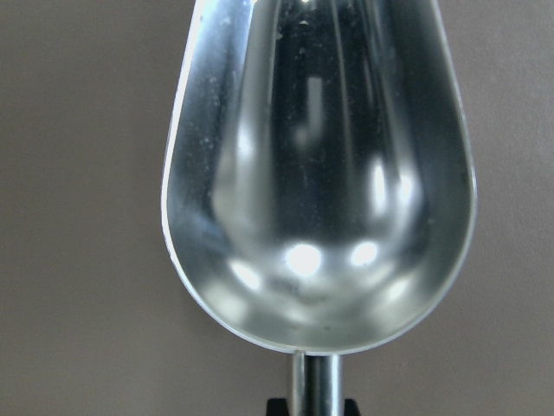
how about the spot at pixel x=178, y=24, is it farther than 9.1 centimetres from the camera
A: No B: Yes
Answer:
B
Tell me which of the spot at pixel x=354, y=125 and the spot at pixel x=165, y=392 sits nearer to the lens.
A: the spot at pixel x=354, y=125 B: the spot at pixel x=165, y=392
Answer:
A
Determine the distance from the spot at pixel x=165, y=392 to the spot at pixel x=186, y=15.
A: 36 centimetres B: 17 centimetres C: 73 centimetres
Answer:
B
